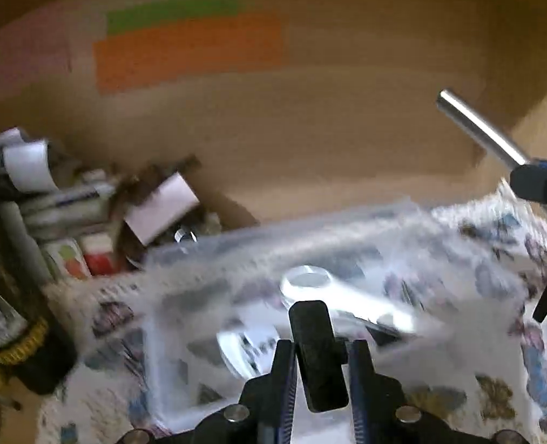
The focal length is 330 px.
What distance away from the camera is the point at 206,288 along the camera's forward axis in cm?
32.3

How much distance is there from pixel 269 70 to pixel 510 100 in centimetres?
34.0

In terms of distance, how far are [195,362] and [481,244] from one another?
0.362 m

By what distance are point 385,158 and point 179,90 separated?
0.929 ft

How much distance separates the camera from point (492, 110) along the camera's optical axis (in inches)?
16.02

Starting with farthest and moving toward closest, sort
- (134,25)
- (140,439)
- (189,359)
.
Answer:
(134,25)
(189,359)
(140,439)

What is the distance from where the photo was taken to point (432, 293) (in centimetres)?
29.8

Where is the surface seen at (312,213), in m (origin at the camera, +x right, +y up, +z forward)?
(0.052, 0.012, 0.448)

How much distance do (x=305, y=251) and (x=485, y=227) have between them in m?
0.258

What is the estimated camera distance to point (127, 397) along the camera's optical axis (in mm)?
215

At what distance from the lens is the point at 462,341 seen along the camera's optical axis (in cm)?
23.9

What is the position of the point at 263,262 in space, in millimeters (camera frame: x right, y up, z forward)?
(-11, -43, 355)

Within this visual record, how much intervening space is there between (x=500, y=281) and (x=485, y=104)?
1.135ft

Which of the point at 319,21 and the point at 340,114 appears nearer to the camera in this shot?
the point at 319,21

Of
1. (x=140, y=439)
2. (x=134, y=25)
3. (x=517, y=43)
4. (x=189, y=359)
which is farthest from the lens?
(x=517, y=43)

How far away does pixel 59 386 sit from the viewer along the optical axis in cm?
22.0

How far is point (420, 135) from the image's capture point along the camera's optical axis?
432 millimetres

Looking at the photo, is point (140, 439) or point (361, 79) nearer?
point (140, 439)

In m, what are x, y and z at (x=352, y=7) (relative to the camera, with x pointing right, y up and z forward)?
(0.080, 0.258, 0.326)

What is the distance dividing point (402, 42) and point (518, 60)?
17.5cm

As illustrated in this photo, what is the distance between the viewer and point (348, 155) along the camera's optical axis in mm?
422

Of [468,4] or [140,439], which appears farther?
[468,4]

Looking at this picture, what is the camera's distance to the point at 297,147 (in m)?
0.399
